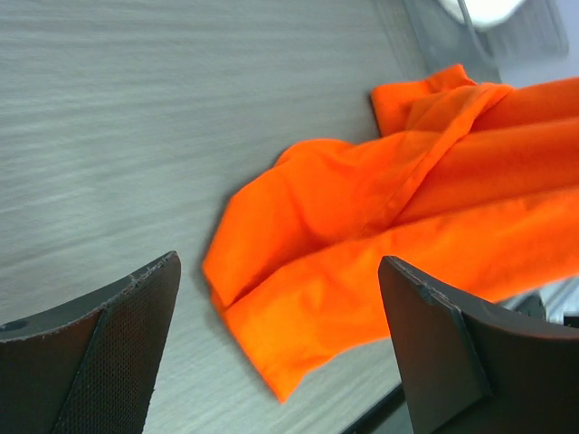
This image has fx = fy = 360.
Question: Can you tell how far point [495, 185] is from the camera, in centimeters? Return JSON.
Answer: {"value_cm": 27.0}

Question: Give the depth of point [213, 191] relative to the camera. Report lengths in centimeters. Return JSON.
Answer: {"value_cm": 29.6}

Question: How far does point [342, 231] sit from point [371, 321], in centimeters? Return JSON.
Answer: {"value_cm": 8.1}

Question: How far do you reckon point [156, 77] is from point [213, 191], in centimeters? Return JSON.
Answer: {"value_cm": 10.3}

